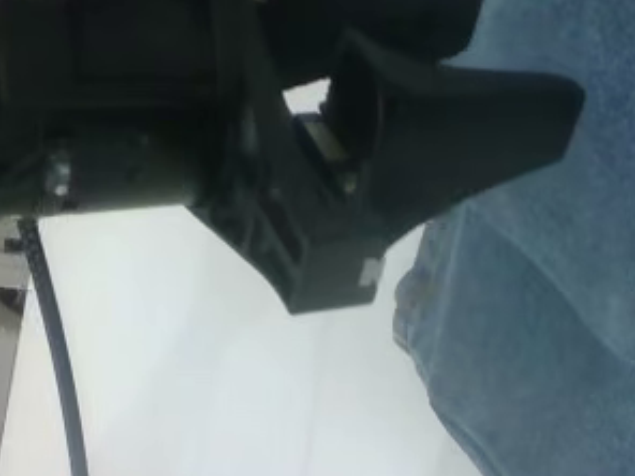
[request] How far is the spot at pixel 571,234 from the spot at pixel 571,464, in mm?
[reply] Around 72 millimeters, point to point.
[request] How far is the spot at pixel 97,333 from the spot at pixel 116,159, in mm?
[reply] Around 535 millimeters, point to point.
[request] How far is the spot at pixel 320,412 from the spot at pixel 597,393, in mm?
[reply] Around 191 millimeters, point to point.
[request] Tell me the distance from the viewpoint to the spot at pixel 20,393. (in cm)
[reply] That's 92 centimeters.
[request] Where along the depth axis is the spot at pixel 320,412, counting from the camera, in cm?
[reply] Around 57 centimeters.
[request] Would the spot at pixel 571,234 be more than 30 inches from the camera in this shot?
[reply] Nope
